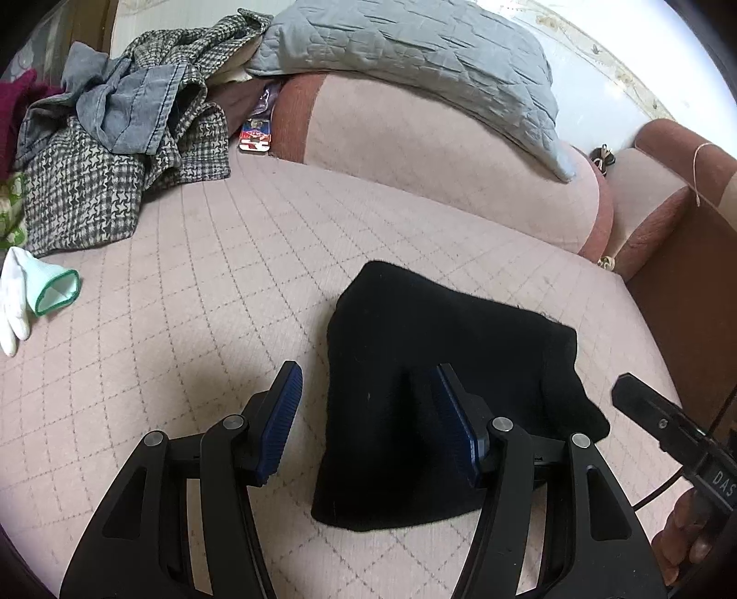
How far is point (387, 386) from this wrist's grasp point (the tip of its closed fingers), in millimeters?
14

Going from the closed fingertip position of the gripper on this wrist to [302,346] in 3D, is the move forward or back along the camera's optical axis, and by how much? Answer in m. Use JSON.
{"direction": "forward", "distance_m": 0.076}

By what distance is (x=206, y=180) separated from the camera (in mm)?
347

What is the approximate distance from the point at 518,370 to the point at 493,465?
11.8 cm

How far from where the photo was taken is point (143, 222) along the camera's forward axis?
0.254 m

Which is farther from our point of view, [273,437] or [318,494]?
[318,494]

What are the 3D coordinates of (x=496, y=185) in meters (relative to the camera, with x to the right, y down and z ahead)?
(0.249, -0.218, 0.462)

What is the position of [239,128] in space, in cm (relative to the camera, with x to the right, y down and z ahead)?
(-24.8, -34.2, 44.5)

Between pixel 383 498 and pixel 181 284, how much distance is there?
22.7 cm

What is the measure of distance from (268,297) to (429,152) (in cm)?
39.6

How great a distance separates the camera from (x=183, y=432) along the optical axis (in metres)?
0.136

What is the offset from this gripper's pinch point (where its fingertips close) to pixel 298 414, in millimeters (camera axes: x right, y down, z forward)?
(-43, 39, 39)

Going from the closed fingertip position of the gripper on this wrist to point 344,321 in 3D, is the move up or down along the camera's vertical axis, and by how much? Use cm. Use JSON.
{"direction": "up", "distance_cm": 2.3}

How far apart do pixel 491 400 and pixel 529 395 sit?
3.8 cm

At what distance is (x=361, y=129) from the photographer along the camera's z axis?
44.0 centimetres

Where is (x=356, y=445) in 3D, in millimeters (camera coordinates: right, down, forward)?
(-4, 66, 117)

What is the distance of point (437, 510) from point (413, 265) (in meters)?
0.249

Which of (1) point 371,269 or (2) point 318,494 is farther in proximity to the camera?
(1) point 371,269

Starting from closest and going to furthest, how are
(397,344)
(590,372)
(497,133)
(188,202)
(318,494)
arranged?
(318,494) → (397,344) → (590,372) → (188,202) → (497,133)

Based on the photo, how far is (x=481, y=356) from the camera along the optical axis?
0.520 ft

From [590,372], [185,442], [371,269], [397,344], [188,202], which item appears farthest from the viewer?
[188,202]

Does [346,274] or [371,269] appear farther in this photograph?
[346,274]

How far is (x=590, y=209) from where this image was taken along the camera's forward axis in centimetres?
45.1

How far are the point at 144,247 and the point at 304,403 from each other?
0.236m

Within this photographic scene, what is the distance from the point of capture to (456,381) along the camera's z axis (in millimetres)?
101

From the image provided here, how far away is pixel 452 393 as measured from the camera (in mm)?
95

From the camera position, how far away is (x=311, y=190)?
15.12 inches
